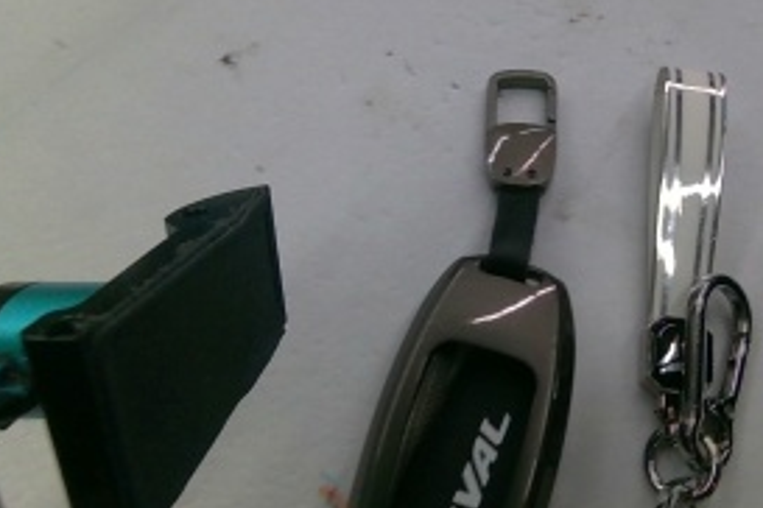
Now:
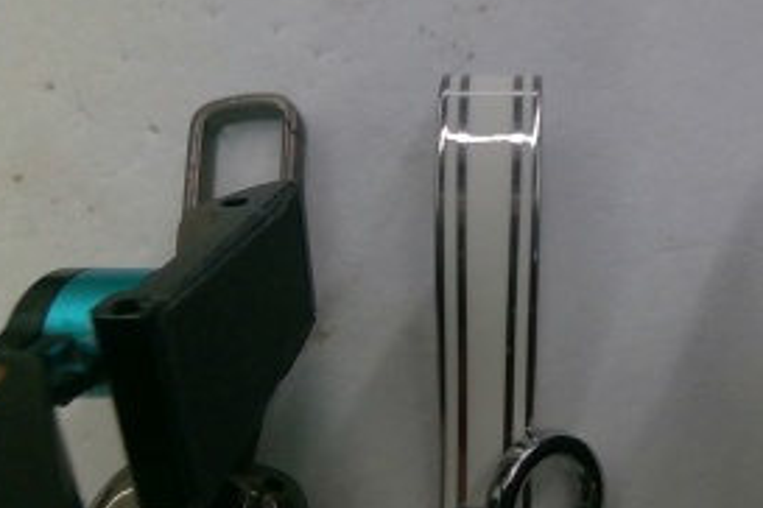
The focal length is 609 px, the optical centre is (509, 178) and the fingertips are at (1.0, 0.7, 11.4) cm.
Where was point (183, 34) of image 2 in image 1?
[474, 35]
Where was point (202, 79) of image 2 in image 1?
[487, 61]
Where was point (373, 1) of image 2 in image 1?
[597, 30]
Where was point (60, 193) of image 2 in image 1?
[395, 115]
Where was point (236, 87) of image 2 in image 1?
[515, 66]
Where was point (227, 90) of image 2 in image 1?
[510, 66]
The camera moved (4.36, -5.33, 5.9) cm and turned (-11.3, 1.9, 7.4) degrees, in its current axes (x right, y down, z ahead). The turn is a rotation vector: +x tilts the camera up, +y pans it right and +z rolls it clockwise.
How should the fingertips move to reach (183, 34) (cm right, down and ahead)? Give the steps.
Match in image 1: (474, 35)
Lens distortion: small
Corrected for the turn = (474, 35) rotated by (11.3, -1.9, -7.4) degrees = (423, -92)
Parallax in x = 423 - 183 = 240 px
Pixels from centre = 423 - 509 = -86 px
Depth = (focal length * move right - pixels from centre * move ahead) / parallax = (609 * 4.36 - (-86) * 5.9) / 240 = (2655.24 - (-507.4)) / 240 = 3162.64 / 240 = 13.2 cm
Right of the camera = (x - centre x) * depth / focal length = (183 - 509) * 13.2 / 609 = -7.1 cm
Down from the camera = (y - centre y) * depth / focal length = (34 - 178) * 13.2 / 609 = -3.1 cm
Offset = (right, down, depth) - fingertips = (-7.1, -3.1, 13.2) - (1.0, 0.7, 11.4) = (-8.1, -3.8, 1.8) cm
Between the fingers? no
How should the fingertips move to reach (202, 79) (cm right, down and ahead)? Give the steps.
Match in image 1: (487, 61)
Lens distortion: small
Corrected for the turn = (487, 61) rotated by (11.3, -1.9, -7.4) degrees = (441, -65)
Parallax in x = 441 - 202 = 239 px
Pixels from centre = 441 - 509 = -68 px
Depth = (focal length * move right - pixels from centre * move ahead) / parallax = (609 * 4.36 - (-68) * 5.9) / 239 = (2655.24 - (-401.2)) / 239 = 3056.44 / 239 = 12.8 cm
Right of the camera = (x - centre x) * depth / focal length = (202 - 509) * 12.8 / 609 = -6.5 cm
Down from the camera = (y - centre y) * depth / focal length = (79 - 178) * 12.8 / 609 = -2.1 cm
Offset = (right, down, depth) - fingertips = (-6.5, -2.1, 12.8) - (1.0, 0.7, 11.4) = (-7.5, -2.8, 1.4) cm
Between the fingers? no
